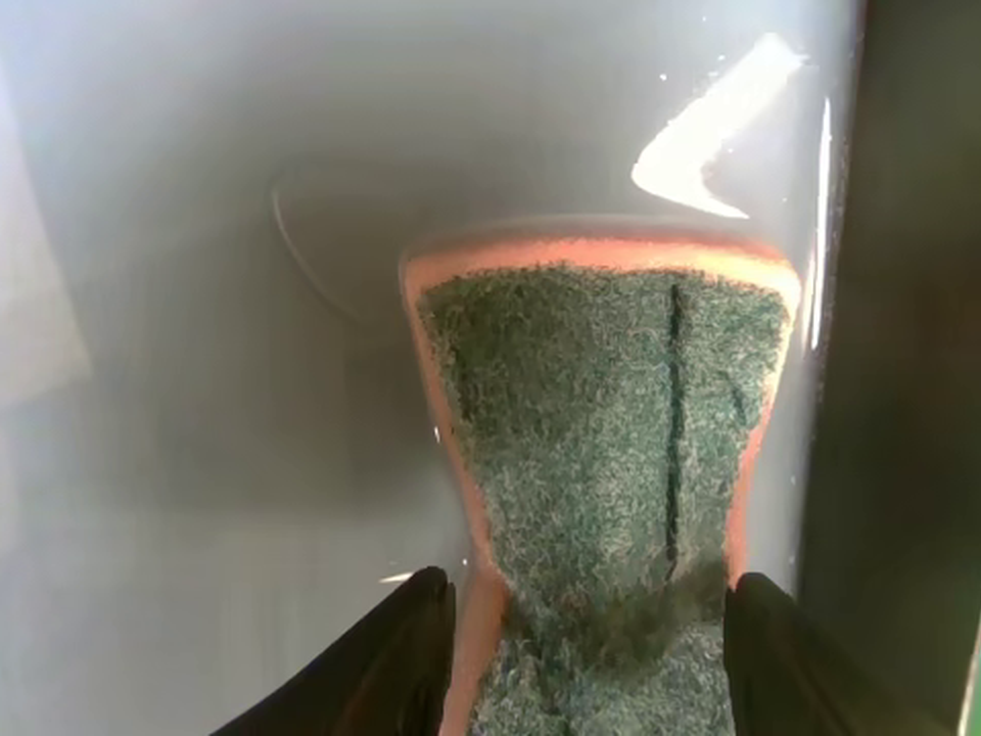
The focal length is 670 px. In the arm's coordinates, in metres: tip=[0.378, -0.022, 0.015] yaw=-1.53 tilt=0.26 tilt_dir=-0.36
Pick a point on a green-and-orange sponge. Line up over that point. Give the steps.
Green-and-orange sponge: pixel (601, 430)
Where the gripper would land: (586, 604)
Gap right in the picture ≈ 0.000 m
Gap up in the picture ≈ 0.029 m
Picture right, in the arm's axes = (cos(yaw), sin(yaw)) = (cos(-1.53), sin(-1.53)) = (0.041, -0.999)
Picture up, in the arm's axes = (-sin(yaw), cos(yaw)) = (0.999, 0.041)
Move = gap right * picture right + gap up * picture up = 0.000 * (0.041, -0.999) + 0.029 * (0.999, 0.041) = (0.029, 0.001) m
Target = tip + move = (0.378, -0.022) + (0.029, 0.001) = (0.407, -0.021) m
Length of the move = sqrt(0.029^2 + 0.001^2) = 0.029 m
Lined up to begin with (within 0.02 m)? 0.029 >= 0.02, so no
